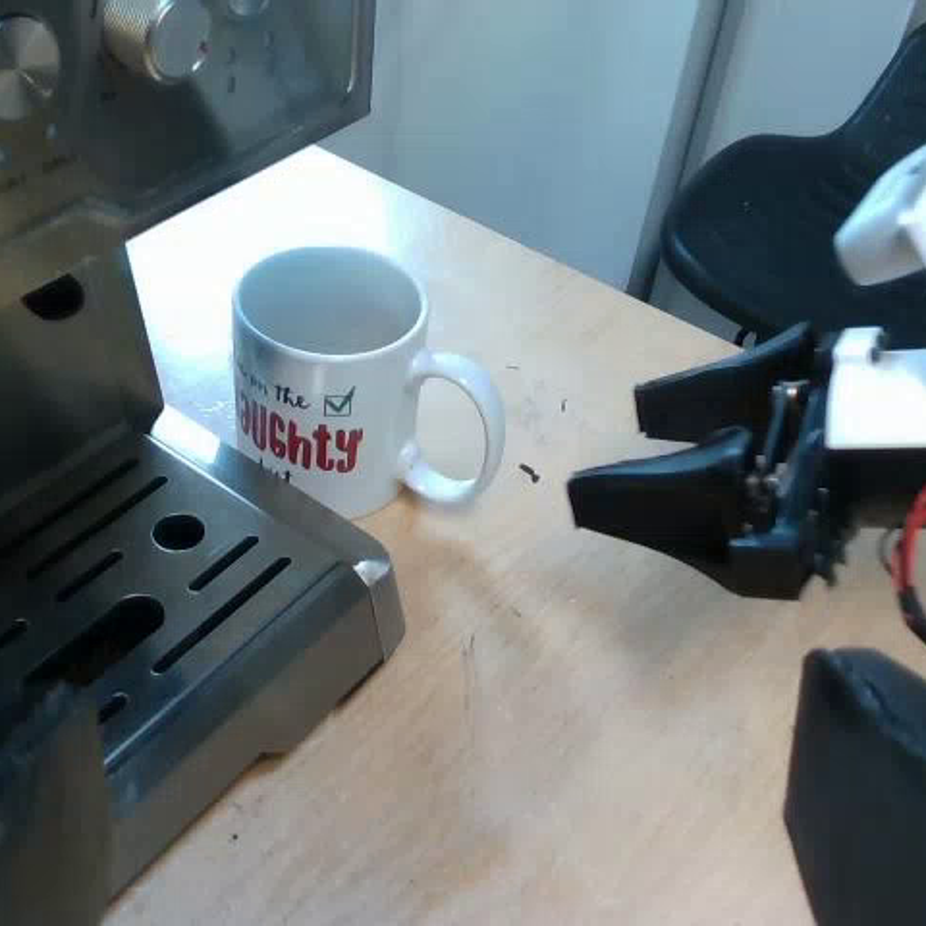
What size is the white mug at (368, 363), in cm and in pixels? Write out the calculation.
Physical span ~ 11.3 cm
Edges: (364, 251), (374, 509)
Span in the image = sqrt((374 - 364)**2 + (509 - 251)**2) = 258 px
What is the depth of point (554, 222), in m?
1.461
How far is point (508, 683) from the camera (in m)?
0.465
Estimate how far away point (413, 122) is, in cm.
150.2
